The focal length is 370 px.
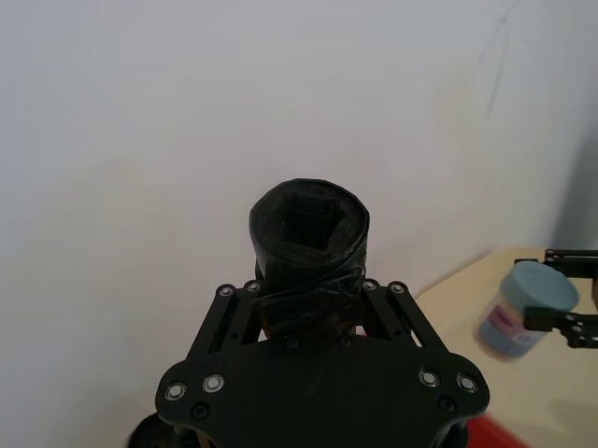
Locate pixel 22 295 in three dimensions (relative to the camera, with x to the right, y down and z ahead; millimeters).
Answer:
(-167, 46, 219)

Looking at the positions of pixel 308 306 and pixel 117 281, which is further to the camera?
pixel 117 281

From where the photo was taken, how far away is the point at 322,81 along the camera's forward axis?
0.300 meters

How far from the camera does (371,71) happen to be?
327 millimetres

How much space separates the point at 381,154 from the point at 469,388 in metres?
0.291

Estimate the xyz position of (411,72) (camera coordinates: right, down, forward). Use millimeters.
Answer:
(109, -143, 358)

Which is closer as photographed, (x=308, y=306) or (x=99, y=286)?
(x=308, y=306)

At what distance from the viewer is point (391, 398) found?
99 mm

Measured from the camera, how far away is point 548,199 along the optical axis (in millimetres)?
712

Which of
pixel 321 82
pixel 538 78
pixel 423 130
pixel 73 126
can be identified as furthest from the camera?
pixel 538 78

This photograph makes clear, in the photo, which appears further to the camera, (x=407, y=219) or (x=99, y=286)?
(x=407, y=219)

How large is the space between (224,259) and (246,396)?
211 millimetres

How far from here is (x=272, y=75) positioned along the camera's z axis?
271mm

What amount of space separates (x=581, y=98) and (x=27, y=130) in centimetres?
81.8

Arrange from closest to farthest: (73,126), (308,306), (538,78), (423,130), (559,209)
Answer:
(308,306) < (73,126) < (423,130) < (538,78) < (559,209)

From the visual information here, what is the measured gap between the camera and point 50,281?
0.227 m

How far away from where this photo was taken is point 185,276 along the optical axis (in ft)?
0.947

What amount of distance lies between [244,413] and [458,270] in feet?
1.745

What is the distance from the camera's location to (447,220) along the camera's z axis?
19.41 inches

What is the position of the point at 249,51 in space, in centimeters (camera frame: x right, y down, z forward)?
(-3.5, -11.6, 25.6)

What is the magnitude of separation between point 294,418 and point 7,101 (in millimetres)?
209

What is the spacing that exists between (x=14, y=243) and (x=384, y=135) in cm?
30.6

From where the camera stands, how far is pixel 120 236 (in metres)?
0.245
